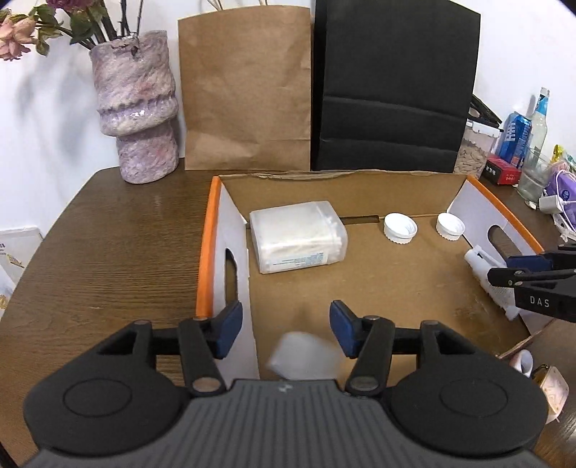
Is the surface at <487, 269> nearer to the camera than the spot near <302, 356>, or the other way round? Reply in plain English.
Closer: the spot near <302, 356>
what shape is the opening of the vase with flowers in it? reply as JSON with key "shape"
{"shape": "round"}
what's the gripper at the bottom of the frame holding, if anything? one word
nothing
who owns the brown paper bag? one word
unknown
